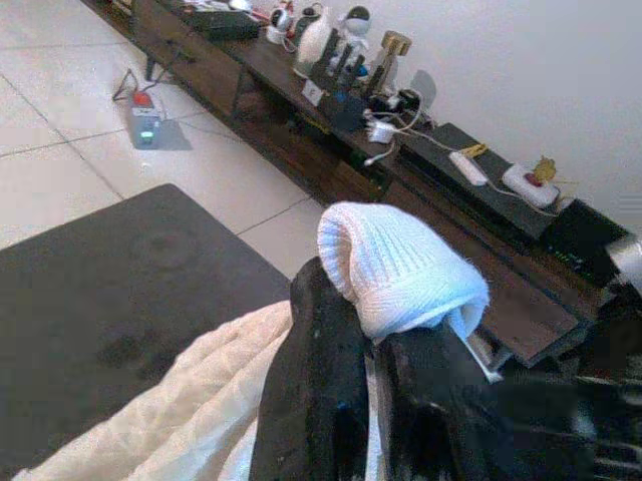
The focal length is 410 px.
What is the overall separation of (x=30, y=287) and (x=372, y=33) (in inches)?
48.74

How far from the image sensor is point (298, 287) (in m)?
0.080

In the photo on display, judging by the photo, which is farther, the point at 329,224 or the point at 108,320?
the point at 108,320

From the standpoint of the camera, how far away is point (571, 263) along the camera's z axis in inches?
40.48

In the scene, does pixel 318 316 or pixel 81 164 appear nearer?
pixel 318 316

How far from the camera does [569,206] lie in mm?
987

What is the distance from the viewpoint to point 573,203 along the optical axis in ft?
3.220

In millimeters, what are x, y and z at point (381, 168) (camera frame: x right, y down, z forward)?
(156, -200, 1065)

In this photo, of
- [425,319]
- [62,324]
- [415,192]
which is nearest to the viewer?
[425,319]

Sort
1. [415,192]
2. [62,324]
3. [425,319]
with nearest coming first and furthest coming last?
[425,319] < [62,324] < [415,192]

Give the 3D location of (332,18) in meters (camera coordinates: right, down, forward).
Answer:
(0.036, -0.787, 1.391)

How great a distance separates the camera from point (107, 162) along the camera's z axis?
117.3 cm

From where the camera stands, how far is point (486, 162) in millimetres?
1143

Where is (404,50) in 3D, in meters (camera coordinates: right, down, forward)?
(0.242, -0.571, 1.176)

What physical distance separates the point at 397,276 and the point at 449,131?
49.01 inches

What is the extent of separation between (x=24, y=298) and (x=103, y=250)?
11.3 centimetres

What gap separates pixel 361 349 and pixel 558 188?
1.251 m

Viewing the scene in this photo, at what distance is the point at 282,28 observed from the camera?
4.241ft

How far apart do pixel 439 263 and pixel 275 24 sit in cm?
142.0

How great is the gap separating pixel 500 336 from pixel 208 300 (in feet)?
2.661

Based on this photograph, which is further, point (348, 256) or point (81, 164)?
point (81, 164)

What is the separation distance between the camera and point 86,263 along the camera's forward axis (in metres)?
0.557

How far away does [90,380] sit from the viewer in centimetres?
46.0
